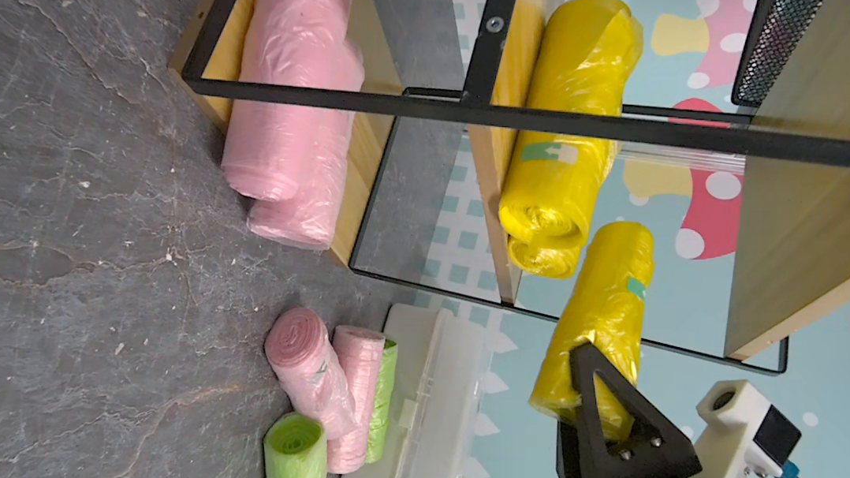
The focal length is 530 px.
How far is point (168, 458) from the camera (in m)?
0.347
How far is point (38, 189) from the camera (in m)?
0.233
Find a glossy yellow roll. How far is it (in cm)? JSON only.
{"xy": [602, 312], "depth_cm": 36.5}
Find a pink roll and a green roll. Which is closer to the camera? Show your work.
Pink roll: pixel (297, 348), depth ≈ 41.9 cm
Green roll: pixel (292, 443), depth ≈ 46.1 cm
Comparison: 41.9 < 46.1
Closer: pink roll
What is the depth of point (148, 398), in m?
0.320
